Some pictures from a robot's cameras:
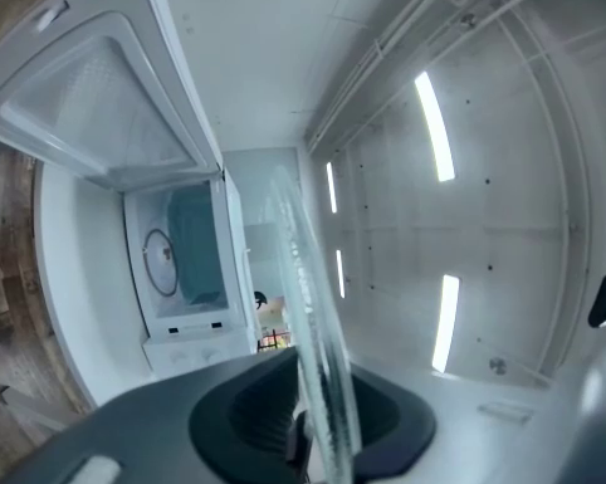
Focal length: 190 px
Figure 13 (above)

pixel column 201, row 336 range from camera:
294 mm.
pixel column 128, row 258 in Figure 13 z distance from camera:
267 mm.
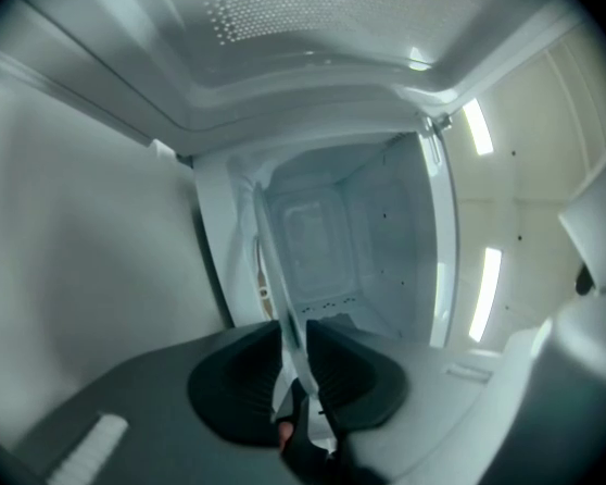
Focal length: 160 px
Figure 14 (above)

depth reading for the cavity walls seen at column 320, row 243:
344 mm.
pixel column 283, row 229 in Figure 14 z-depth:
325 mm.
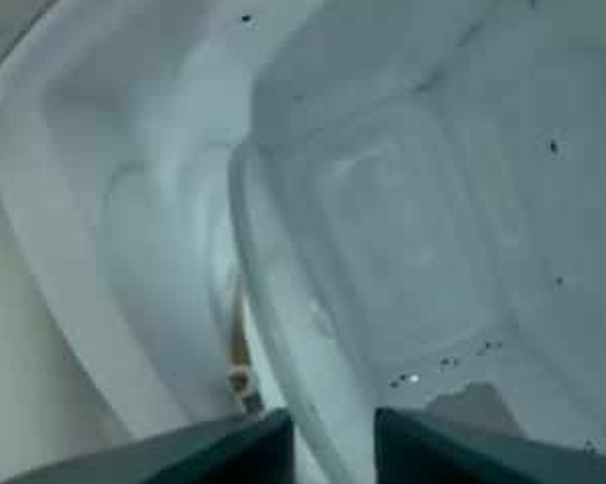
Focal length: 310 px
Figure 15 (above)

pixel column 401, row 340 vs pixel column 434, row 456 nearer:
Pixel column 434, row 456.
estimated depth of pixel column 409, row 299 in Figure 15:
268 mm.
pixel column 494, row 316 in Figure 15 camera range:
260 mm.
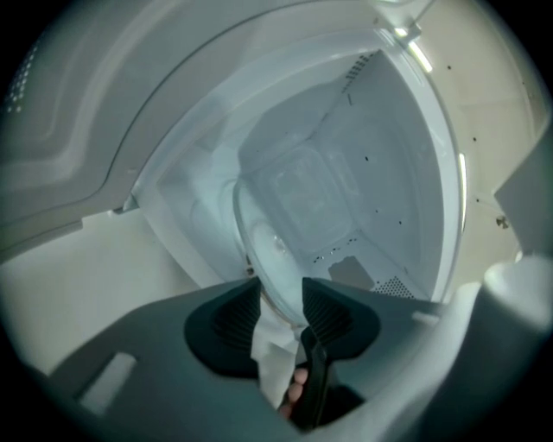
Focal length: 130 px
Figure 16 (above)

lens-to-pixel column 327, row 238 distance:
294 mm.
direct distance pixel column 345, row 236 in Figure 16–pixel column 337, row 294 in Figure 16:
269 mm.
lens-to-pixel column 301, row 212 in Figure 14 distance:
323 mm.
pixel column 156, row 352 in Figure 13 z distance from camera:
259 mm.
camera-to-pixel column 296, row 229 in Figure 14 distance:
330 mm.
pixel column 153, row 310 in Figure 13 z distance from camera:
283 mm.
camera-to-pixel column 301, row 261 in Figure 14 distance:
343 mm.
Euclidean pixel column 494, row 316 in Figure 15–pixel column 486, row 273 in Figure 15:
44 mm.
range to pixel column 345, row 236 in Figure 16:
291 mm.
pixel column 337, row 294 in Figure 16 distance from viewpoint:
61 mm.
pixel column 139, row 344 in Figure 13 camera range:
244 mm.
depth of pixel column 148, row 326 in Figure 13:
279 mm.
